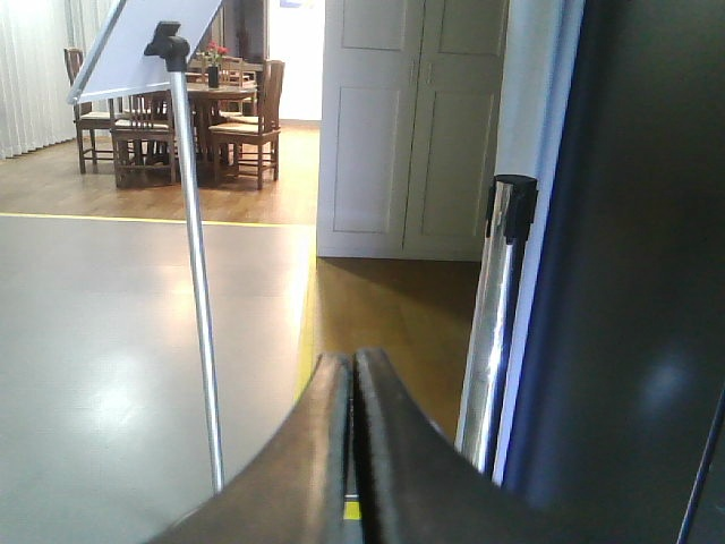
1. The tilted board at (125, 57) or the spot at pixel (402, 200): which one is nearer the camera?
The tilted board at (125, 57)
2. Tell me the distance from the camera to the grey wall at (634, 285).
Roughly 0.81 m
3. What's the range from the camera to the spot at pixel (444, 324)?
Roughly 2.32 m
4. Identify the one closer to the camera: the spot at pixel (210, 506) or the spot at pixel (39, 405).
The spot at pixel (210, 506)
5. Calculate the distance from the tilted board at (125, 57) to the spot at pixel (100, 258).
Roughly 2.36 m
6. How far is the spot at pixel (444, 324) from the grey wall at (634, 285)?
Roughly 1.53 m
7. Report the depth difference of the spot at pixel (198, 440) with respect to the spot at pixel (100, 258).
Roughly -1.34 m
